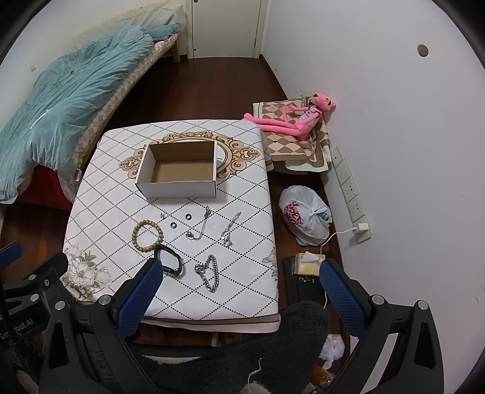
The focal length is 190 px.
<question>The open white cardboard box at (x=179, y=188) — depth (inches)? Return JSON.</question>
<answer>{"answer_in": 15.5}</answer>
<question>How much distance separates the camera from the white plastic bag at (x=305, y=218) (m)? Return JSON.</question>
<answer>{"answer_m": 0.733}</answer>
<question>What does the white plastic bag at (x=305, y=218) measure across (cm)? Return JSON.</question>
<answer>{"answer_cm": 19.8}</answer>
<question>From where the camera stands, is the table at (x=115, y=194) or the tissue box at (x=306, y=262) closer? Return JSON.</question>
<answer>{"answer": "table"}</answer>
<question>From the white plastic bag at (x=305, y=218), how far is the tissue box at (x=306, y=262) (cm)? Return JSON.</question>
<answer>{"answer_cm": 18.8}</answer>
